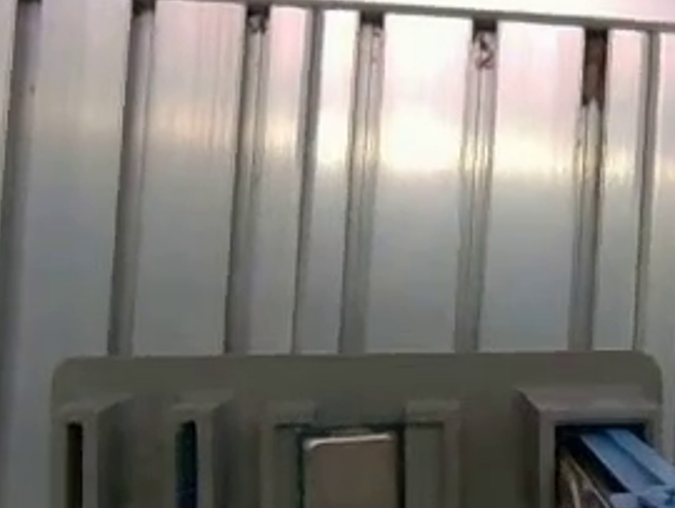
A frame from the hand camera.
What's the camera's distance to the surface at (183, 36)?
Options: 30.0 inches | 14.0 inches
14.0 inches
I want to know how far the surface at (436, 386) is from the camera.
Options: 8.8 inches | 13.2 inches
13.2 inches
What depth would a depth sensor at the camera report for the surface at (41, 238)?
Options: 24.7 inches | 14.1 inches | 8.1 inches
14.1 inches
